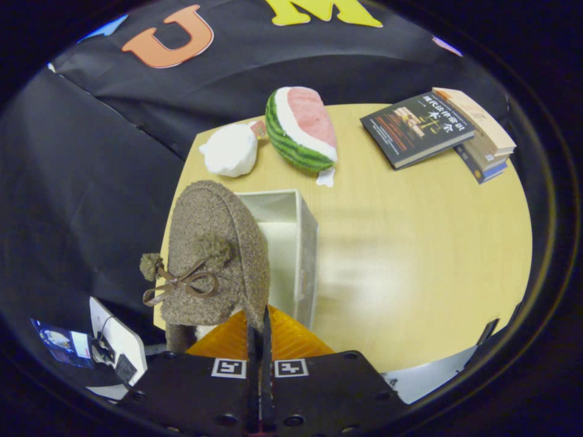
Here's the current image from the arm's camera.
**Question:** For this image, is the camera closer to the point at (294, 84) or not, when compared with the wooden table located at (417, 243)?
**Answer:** No.

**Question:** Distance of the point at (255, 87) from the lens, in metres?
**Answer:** 0.538 m.

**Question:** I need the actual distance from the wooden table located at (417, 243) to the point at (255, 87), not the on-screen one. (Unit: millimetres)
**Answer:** 727 mm.

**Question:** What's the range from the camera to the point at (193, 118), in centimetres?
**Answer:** 65.4 cm.

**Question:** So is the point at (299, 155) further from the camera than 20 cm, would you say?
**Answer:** Yes.

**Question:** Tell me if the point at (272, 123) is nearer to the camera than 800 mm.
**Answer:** Yes.

